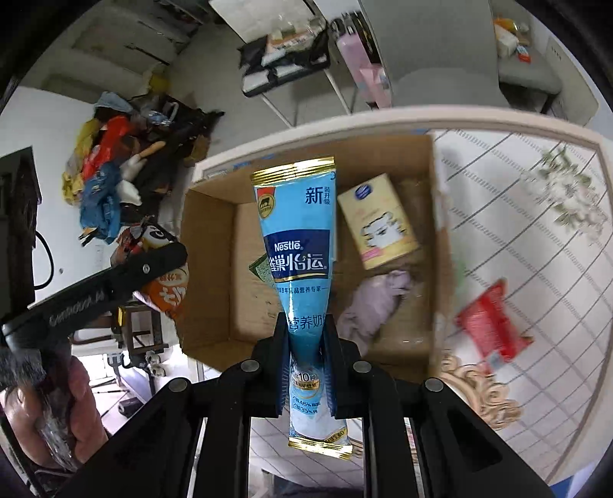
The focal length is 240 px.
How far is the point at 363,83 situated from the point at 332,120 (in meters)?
0.717

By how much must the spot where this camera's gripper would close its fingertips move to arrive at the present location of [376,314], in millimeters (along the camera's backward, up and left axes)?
(-121, -25, -78)

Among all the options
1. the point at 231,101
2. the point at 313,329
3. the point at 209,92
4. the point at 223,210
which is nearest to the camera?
the point at 313,329

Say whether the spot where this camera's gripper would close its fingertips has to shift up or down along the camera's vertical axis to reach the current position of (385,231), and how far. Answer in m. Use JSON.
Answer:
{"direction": "up", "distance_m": 0.067}

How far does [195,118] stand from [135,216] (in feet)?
2.797

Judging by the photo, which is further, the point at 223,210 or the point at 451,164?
the point at 223,210

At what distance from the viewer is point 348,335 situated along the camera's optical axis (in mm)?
256

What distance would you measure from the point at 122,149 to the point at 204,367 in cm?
171.5

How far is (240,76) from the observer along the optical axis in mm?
1547

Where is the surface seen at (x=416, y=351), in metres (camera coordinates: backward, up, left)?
(-0.259, -0.117, -0.142)

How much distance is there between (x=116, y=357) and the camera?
1.588 m

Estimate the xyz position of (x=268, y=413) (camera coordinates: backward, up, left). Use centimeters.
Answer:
(-6.2, -4.8, 1.1)

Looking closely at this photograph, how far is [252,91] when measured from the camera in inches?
34.07

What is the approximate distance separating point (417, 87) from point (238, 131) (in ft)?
4.231

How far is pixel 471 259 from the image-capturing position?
24.5 cm

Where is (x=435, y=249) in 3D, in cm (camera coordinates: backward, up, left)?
(-25.0, 1.2, -15.6)

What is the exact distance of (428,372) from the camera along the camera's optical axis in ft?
0.736

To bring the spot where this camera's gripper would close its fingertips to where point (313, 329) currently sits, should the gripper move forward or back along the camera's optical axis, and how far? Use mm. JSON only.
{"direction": "back", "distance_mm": 29}

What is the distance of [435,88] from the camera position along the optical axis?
50.6 cm

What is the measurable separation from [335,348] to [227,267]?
343mm

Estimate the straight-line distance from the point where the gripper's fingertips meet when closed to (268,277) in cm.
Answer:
20.3

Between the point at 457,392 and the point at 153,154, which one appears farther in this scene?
the point at 153,154

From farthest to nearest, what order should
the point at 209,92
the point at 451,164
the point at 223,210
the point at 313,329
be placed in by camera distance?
the point at 209,92 > the point at 223,210 > the point at 451,164 > the point at 313,329

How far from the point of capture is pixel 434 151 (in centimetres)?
17.3

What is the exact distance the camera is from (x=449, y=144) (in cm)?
25.8

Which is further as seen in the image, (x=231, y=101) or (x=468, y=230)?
(x=231, y=101)

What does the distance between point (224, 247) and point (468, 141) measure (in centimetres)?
42.3
